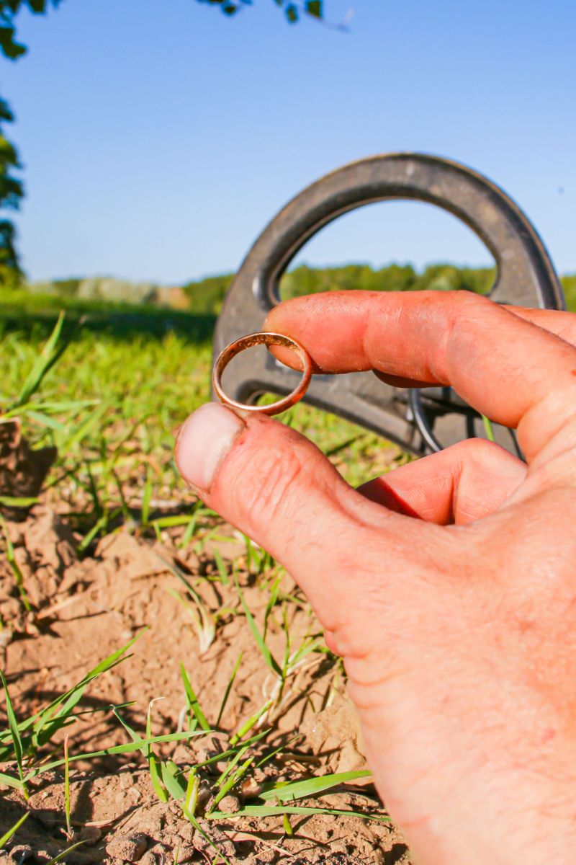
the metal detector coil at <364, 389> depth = 0.751 metres
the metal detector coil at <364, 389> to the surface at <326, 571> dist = 0.394 metres
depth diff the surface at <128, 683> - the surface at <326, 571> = 0.165 metres
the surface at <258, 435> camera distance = 0.403 metres
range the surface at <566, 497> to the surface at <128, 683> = 0.265 metres
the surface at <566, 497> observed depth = 0.368 metres
